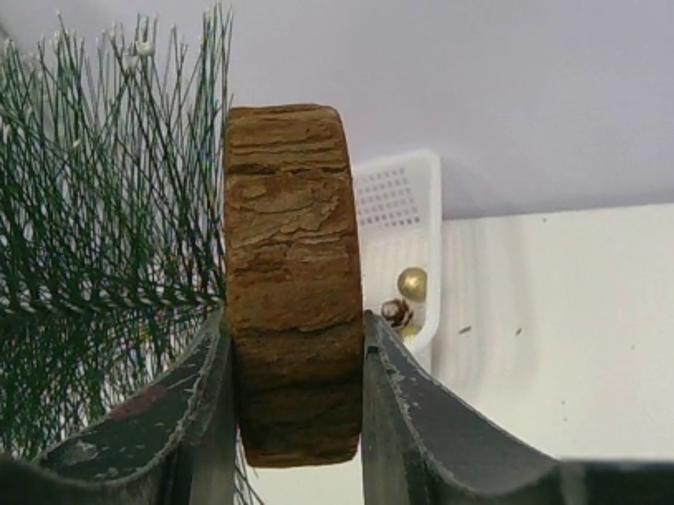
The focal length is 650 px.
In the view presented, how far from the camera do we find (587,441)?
21.85 inches

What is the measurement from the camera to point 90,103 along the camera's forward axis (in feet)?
0.525

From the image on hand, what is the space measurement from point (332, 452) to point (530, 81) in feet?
2.159

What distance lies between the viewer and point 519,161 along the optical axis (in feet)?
2.576

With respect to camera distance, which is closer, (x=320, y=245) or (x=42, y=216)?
(x=320, y=245)

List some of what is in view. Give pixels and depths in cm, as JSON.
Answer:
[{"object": "disc", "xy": [293, 287], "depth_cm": 12.4}]

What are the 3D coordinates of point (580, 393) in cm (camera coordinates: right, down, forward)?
(22.0, 12.7, 59.3)

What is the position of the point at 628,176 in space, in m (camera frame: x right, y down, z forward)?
(0.334, -0.088, 0.746)

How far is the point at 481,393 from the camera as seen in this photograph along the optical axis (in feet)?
2.102

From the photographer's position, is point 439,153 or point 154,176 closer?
point 154,176

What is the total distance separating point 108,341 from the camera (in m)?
0.167

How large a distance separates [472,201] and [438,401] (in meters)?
0.777

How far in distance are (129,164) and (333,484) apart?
20.31 inches

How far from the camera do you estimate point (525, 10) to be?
0.664 meters

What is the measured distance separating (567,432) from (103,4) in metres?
0.763

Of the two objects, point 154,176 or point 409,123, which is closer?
point 154,176

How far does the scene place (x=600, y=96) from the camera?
0.696 metres

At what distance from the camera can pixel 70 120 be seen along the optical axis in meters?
0.158
